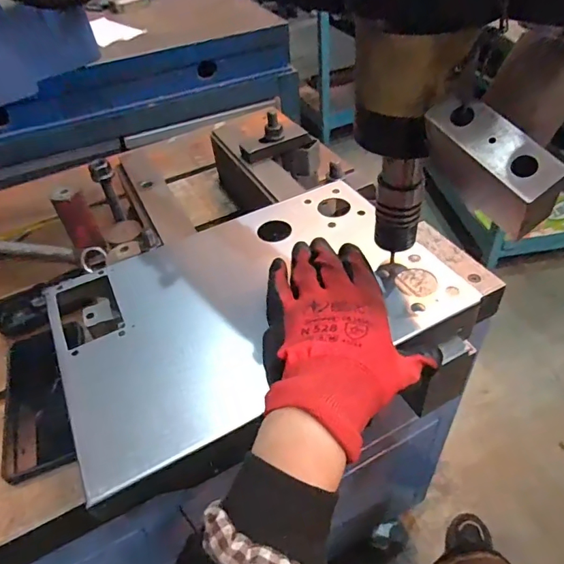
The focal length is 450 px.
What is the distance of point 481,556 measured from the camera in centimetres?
56.9

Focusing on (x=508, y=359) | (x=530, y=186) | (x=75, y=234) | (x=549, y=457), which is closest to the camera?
(x=530, y=186)

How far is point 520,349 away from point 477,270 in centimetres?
112.4

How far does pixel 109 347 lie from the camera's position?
0.340m

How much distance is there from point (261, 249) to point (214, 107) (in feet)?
3.124

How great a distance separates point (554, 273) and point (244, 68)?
1110 mm

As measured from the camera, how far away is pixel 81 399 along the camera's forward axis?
0.306 m

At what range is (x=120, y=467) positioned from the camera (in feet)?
0.912

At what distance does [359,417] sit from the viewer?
0.820 feet

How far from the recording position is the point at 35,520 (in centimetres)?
37.8

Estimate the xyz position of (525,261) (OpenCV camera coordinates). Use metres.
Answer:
(0.813, -0.067, 1.498)

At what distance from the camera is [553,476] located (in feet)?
3.831

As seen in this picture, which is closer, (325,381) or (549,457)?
(325,381)

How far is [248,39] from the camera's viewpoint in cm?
110.9

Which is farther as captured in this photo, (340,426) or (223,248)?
(223,248)

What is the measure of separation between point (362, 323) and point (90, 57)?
2.062 feet

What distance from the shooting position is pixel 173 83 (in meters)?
1.187

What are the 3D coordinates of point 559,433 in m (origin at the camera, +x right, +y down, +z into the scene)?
(0.734, 0.401, 1.188)

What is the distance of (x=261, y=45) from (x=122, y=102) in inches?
15.32

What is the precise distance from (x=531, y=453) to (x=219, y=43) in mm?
1334

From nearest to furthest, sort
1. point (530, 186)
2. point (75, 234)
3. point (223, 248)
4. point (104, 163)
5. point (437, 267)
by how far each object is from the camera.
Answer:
point (530, 186) < point (437, 267) < point (223, 248) < point (104, 163) < point (75, 234)

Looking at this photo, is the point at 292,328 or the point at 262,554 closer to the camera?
the point at 262,554

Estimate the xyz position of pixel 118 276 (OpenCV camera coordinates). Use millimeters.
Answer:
(-145, -5, 396)
